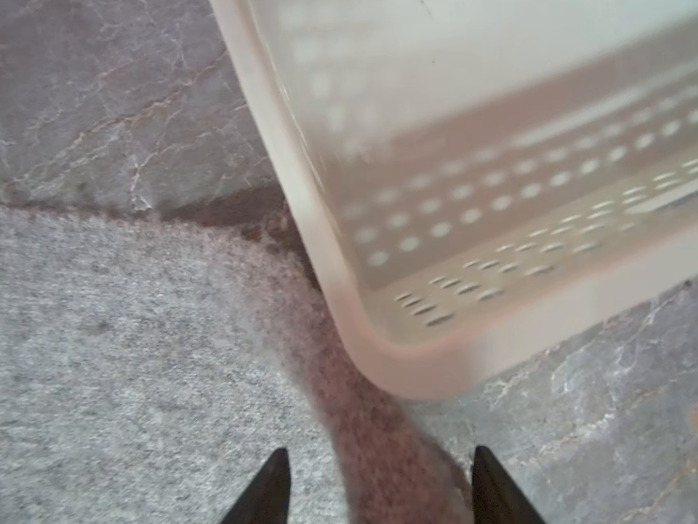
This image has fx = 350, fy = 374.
The left/right displacement of the grey knit scarf at (x=74, y=319) relative to the tool tip is 13 centimeters to the left.
The left/right displacement of the mint-green perforated plastic basket at (x=423, y=358) relative to the tool tip is 1 centimeter to the right.
In the gripper's forward direction, the gap from the tips to the grey knit scarf at (x=74, y=319) measures 6 centimeters.
From the look of it, the mint-green perforated plastic basket at (x=423, y=358) is 8 centimeters from the camera.
In the end effector frame, the vertical misalignment between the approach axis and the mint-green perforated plastic basket at (x=423, y=358) is 4 centimeters up.
